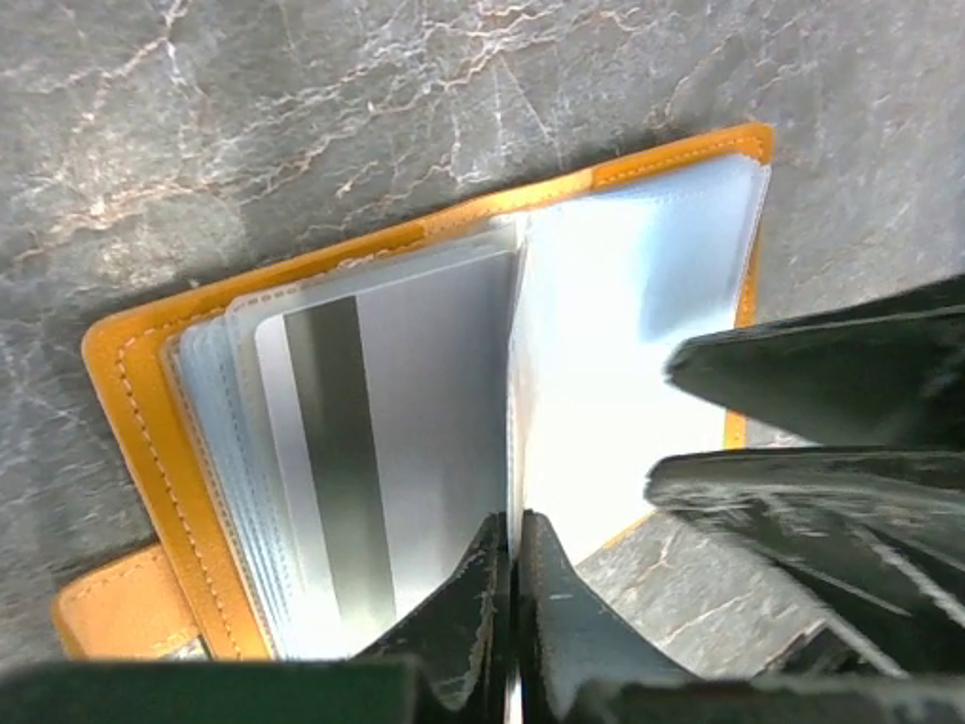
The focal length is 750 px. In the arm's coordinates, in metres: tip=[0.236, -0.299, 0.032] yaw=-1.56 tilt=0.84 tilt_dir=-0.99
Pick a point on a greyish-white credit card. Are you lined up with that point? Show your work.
Greyish-white credit card: at (383, 455)
Spot straight below the gripper: (447, 494)
Gap right in the image ≈ -0.016 m
Gap up in the image ≈ 0.015 m
Image right, in the arm's axes = (cos(yaw), sin(yaw)) = (cos(-1.56), sin(-1.56)) = (0.011, -1.000)
Image up, in the arm's axes = (-sin(yaw), cos(yaw)) = (1.000, 0.011)
Move = gap right × image right + gap up × image up = -0.016 × (0.011, -1.000) + 0.015 × (1.000, 0.011) = (0.015, 0.016) m
Target = tip + move = (0.236, -0.299) + (0.015, 0.016) = (0.251, -0.283) m
Distance to move = √(0.015² + 0.016²) = 0.022 m
Lined up (within 0.02 m)? 0.022 ≥ 0.02, so no
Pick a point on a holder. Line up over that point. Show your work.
Holder: at (137, 385)
Spot straight below the gripper: (447, 494)
Gap right in the image ≈ -0.057 m
Gap up in the image ≈ 0.042 m
Image right, in the arm's axes = (cos(yaw), sin(yaw)) = (cos(-1.56), sin(-1.56)) = (0.011, -1.000)
Image up, in the arm's axes = (-sin(yaw), cos(yaw)) = (1.000, 0.011)
Move = gap right × image right + gap up × image up = -0.057 × (0.011, -1.000) + 0.042 × (1.000, 0.011) = (0.041, 0.057) m
Target = tip + move = (0.236, -0.299) + (0.041, 0.057) = (0.277, -0.242) m
Distance to move = √(0.041² + 0.057²) = 0.070 m
Lined up before the move (within 0.02 m)? 0.070 ≥ 0.02, so no
